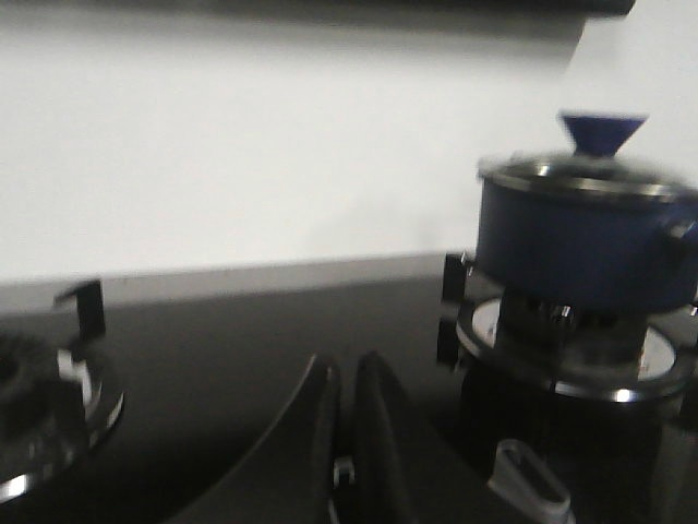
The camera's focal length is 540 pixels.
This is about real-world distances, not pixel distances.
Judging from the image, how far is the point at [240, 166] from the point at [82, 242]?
7.0 in.
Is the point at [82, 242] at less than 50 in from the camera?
Yes.
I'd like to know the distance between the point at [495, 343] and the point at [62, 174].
17.0 in.
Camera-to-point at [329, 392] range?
3.7 in.
